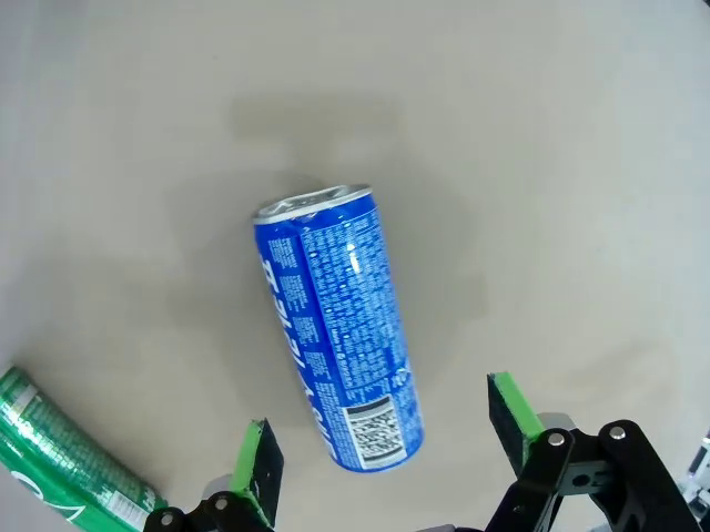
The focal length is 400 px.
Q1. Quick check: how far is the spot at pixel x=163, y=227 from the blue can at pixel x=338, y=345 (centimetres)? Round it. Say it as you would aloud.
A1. ten centimetres

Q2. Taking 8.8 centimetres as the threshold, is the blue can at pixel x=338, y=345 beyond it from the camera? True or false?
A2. true

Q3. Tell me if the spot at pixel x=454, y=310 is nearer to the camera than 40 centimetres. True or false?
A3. true

